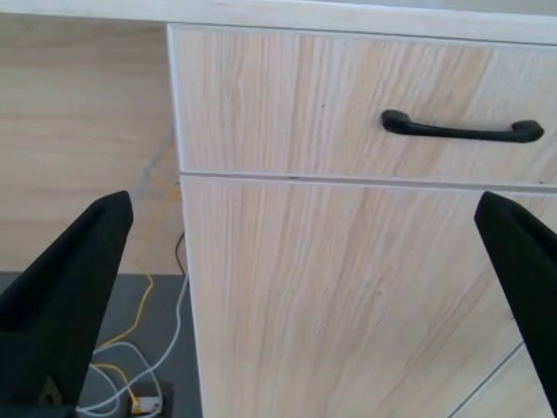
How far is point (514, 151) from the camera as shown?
39.4 cm

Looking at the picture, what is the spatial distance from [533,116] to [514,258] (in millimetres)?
321

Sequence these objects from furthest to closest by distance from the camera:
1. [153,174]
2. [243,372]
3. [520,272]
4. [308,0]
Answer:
1. [153,174]
2. [243,372]
3. [308,0]
4. [520,272]

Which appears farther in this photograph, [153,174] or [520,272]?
[153,174]

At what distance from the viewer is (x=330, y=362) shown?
24.64 inches

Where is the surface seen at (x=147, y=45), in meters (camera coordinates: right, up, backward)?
(-0.223, 0.276, -0.764)

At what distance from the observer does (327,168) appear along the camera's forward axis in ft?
1.343

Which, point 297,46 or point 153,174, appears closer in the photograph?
point 297,46

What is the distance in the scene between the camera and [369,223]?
1.445 ft

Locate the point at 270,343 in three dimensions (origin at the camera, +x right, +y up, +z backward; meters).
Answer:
(-0.012, -0.178, -0.580)

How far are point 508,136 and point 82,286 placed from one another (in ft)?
1.168

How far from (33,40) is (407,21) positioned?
27.18 inches

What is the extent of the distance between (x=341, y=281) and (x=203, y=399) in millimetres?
358

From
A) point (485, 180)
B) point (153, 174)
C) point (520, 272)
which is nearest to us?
point (520, 272)

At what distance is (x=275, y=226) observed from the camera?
1.445 feet

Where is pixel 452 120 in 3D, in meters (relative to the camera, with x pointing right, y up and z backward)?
(0.145, 0.074, -0.378)

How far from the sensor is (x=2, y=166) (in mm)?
945

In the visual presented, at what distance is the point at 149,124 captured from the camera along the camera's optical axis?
872 mm

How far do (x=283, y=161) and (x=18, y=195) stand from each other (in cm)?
84.5

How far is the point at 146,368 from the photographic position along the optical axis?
1.035 metres

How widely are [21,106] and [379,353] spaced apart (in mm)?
776

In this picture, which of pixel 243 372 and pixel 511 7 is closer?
pixel 511 7

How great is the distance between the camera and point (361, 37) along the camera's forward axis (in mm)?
317
